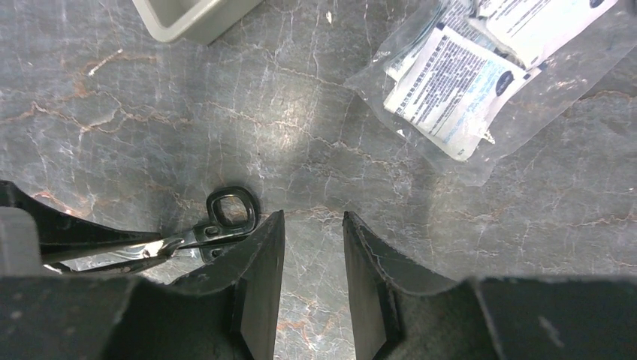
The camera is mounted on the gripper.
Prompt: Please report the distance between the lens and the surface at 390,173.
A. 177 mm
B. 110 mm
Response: A.

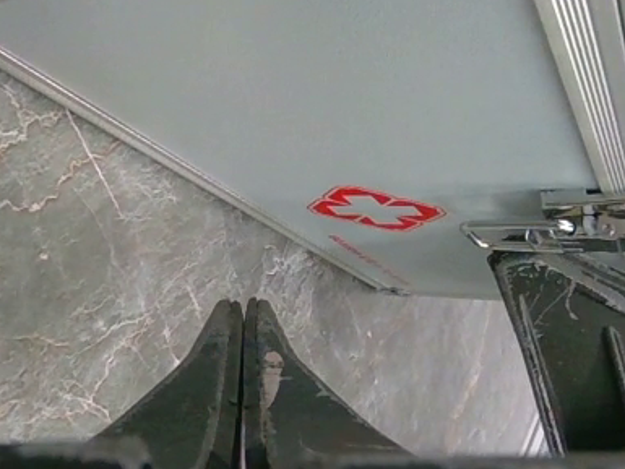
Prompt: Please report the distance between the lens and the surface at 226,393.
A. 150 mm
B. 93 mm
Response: B.

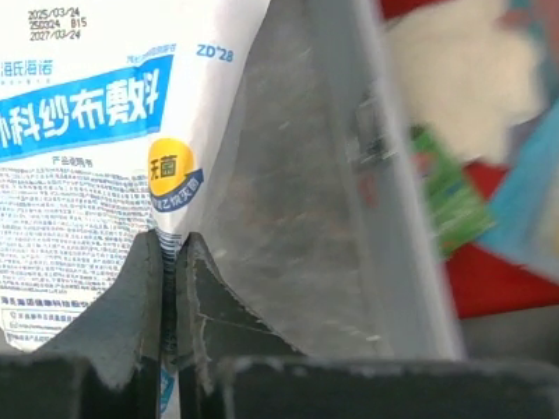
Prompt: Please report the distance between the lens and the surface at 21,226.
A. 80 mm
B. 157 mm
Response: B.

